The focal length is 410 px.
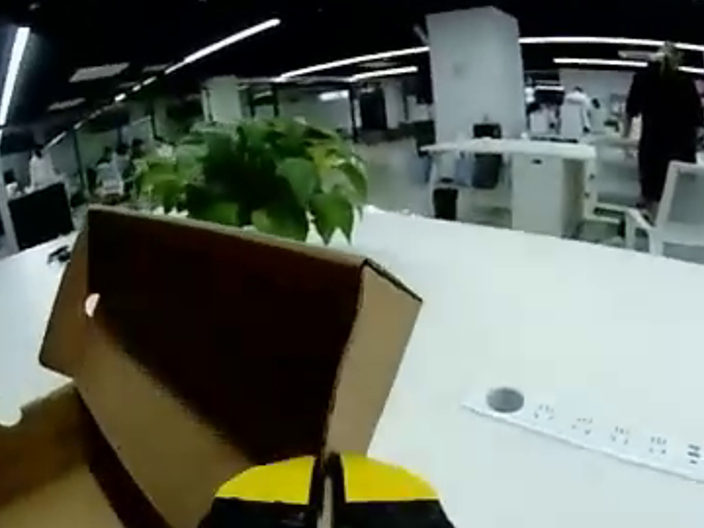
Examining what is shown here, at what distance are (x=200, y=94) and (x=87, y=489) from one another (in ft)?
20.057

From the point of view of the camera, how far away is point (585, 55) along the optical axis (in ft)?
16.085

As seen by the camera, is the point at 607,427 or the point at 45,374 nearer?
the point at 607,427

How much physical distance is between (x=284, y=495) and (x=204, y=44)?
605.3cm

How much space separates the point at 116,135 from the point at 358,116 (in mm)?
3579

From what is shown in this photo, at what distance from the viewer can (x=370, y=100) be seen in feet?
17.834

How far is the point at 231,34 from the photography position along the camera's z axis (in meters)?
4.755

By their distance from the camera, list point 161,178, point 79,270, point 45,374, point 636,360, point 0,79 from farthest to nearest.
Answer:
point 0,79 → point 161,178 → point 45,374 → point 636,360 → point 79,270

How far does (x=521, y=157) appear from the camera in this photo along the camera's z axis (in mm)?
2795

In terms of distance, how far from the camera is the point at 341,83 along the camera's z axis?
216.09 inches

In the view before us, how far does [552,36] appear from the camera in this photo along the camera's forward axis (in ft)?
15.885

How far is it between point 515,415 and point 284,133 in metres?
0.495

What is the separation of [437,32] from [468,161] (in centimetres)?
206.5

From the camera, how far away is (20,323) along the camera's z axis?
24.53 inches

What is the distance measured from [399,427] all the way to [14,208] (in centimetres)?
266.8

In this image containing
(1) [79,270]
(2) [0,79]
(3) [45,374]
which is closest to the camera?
(1) [79,270]

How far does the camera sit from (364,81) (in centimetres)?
551.3

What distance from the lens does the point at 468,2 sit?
4.602m

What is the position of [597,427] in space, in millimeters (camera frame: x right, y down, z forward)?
(240, 156, 328)

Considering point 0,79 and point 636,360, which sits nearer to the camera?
point 636,360

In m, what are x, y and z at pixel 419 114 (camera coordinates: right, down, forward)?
(0.984, -2.130, 5.600)

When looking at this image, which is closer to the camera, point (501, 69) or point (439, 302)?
point (439, 302)

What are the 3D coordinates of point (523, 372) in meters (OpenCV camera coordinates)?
(0.194, 0.122, 0.430)
